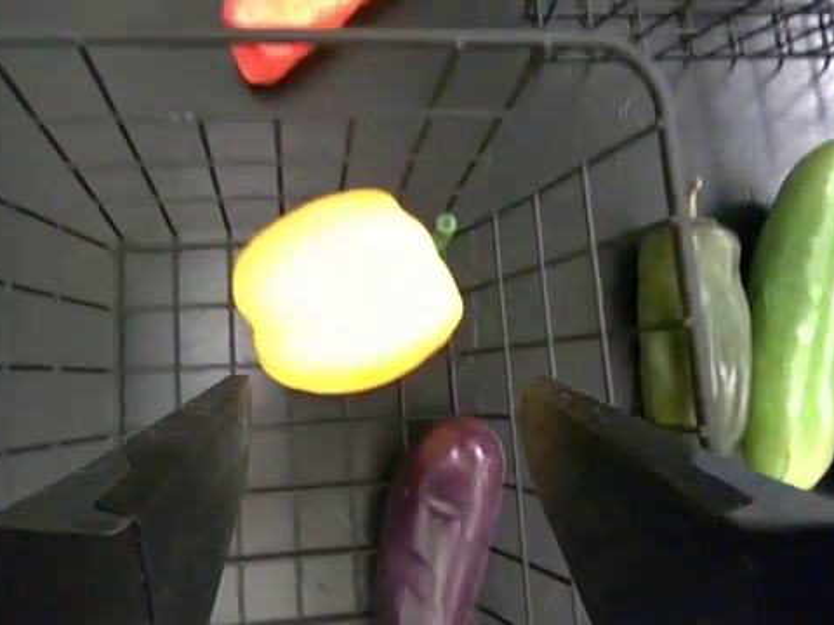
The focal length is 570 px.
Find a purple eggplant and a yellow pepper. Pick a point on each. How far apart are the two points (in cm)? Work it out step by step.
Purple eggplant: at (436, 518), depth ≈ 21.9 cm
Yellow pepper: at (348, 289), depth ≈ 19.4 cm
Gap in the image plane ≈ 9.4 cm
Depth gap = 21.9 − 19.4 = 2.5 cm
Distance = √(gap in the image plane² + depth gap²) = √(9.4² + 2.5²) = 9.7 cm
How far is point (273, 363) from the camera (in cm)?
20.0
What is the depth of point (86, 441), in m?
0.243
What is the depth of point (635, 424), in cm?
8.3
